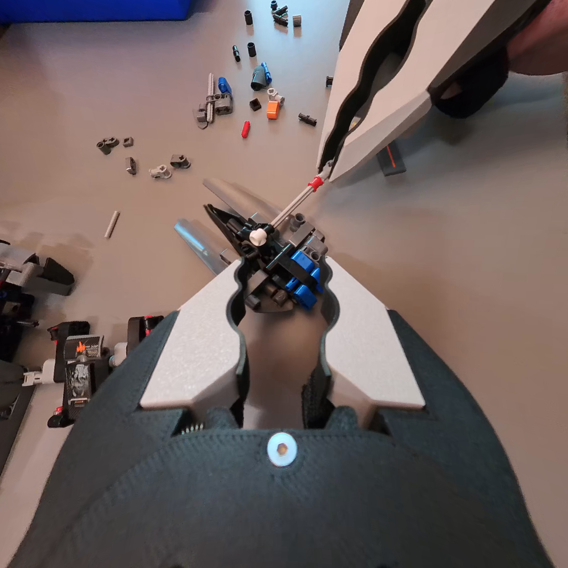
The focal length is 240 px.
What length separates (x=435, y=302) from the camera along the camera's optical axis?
155mm

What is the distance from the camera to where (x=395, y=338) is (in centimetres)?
8.0

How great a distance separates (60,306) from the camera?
18.0cm

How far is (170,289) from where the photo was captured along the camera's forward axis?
176 millimetres

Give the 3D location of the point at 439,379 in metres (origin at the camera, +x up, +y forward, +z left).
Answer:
(-0.027, 0.067, -0.044)

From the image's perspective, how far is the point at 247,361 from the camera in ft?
0.260

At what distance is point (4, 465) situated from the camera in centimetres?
15.3

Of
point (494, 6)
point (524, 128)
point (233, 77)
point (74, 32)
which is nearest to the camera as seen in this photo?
point (494, 6)

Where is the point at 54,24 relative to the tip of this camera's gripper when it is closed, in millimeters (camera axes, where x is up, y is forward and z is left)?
(291, 129, 271)

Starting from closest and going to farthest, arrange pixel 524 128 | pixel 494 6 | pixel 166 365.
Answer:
pixel 166 365, pixel 494 6, pixel 524 128

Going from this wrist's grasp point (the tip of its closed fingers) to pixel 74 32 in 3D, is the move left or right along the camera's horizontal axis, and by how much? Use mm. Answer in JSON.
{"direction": "left", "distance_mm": 240}

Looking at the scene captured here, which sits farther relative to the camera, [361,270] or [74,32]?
[74,32]

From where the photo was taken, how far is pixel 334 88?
144 millimetres

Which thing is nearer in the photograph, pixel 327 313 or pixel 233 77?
pixel 327 313

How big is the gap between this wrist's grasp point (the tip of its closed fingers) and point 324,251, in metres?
0.027

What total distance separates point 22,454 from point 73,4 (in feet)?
1.415

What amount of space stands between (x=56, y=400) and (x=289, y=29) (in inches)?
14.90

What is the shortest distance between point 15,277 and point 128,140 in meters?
0.146

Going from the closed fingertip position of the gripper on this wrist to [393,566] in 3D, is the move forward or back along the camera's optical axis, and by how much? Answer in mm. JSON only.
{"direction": "back", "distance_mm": 116}

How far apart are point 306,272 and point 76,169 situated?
234 mm

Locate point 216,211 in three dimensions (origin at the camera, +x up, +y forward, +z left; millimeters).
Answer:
(51, 165, 47)

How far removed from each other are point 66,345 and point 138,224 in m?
0.100

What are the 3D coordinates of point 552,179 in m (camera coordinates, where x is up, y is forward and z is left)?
(0.075, 0.170, -0.192)

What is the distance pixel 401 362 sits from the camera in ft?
0.236

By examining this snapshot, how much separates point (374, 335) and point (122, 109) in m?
0.306

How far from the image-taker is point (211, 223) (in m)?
0.188
